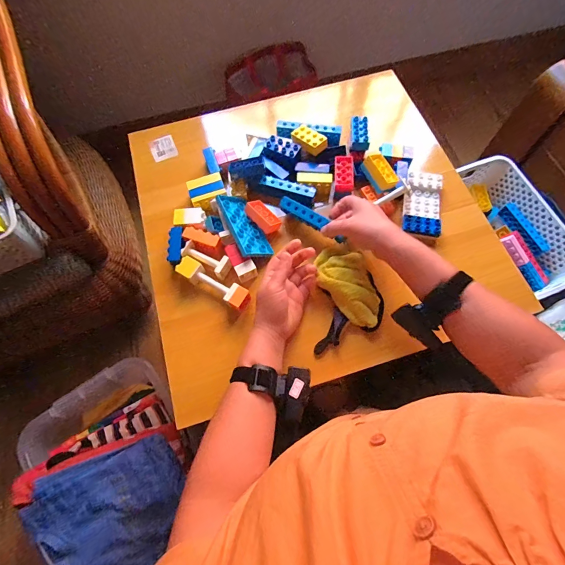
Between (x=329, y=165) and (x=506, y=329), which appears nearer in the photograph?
(x=506, y=329)

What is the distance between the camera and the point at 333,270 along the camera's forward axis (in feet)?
1.656

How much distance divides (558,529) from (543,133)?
951 mm

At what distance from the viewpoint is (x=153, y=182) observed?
2.096 feet

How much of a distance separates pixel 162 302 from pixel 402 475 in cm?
43.1

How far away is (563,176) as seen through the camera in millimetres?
789

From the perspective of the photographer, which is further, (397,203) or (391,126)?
(391,126)

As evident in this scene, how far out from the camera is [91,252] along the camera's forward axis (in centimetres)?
72.4

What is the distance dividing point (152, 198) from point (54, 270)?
28.3cm

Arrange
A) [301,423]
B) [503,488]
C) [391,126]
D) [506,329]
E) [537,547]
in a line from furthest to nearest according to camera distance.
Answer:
[391,126], [301,423], [506,329], [503,488], [537,547]

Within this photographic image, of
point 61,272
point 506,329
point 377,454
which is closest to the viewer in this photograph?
point 377,454

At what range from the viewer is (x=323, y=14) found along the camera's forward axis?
49.69 inches

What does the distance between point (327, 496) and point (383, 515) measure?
3.7 cm

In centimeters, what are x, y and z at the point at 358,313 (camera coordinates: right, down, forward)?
(11.7, 4.8, 49.9)

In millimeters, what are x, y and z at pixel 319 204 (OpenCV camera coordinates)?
(72, -150, 629)

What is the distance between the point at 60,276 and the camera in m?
0.706

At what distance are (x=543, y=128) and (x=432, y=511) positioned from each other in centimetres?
97.1

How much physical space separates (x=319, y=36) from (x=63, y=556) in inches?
70.36

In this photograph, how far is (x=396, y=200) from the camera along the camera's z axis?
23.50 inches

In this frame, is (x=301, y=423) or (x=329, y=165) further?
(x=329, y=165)

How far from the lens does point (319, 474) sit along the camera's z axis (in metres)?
0.241

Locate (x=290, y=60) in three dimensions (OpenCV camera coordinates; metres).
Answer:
(0.026, -0.743, 1.087)

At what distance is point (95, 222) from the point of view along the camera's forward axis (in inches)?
30.57
